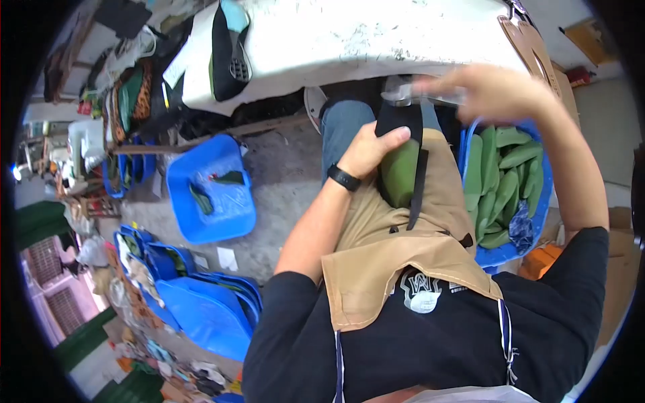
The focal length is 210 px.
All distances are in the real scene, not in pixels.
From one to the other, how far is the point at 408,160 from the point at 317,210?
6.91 inches

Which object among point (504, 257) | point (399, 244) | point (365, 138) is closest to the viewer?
point (399, 244)

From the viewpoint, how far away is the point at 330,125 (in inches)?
17.32

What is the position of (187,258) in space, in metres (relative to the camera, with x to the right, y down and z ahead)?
(-1.037, 0.450, 1.177)

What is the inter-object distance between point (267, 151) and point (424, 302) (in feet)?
3.311

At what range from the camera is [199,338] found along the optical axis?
91.9 cm

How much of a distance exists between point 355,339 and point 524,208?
80.7 cm

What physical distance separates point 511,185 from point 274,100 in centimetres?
108.0

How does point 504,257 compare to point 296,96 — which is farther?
point 296,96

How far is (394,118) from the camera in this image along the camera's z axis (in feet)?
0.923

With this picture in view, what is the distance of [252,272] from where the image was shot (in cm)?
117.3

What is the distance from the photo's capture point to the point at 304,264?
1.115 ft

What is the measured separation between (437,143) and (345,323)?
372 millimetres

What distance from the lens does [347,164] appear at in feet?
1.106

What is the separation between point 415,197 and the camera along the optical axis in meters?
0.367

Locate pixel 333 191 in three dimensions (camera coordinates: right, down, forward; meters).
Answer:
(0.002, -0.008, 0.343)

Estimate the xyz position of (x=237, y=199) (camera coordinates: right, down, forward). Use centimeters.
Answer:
(-54.4, 1.9, 111.4)

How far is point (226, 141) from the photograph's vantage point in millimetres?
996

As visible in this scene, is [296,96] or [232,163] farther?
[232,163]

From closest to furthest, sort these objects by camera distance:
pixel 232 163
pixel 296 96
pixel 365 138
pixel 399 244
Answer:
pixel 399 244, pixel 365 138, pixel 296 96, pixel 232 163

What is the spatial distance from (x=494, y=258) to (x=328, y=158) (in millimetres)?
752

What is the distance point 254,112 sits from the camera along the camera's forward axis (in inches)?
36.44
